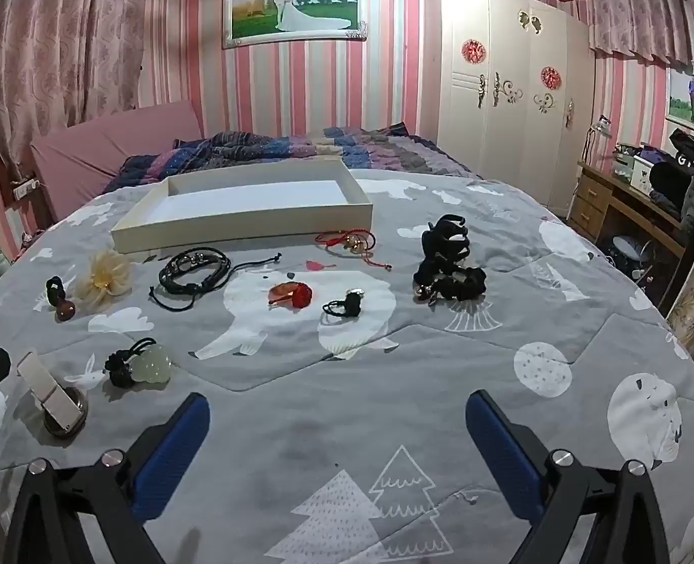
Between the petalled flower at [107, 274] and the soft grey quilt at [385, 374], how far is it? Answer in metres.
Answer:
about 0.282 m
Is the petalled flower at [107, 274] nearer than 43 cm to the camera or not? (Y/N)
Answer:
Y
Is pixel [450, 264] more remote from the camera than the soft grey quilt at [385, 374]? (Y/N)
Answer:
Y
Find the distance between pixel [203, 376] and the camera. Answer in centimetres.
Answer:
about 18.5 cm
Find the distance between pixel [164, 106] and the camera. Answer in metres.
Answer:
about 2.038 m
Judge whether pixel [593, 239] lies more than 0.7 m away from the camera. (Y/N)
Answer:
Y
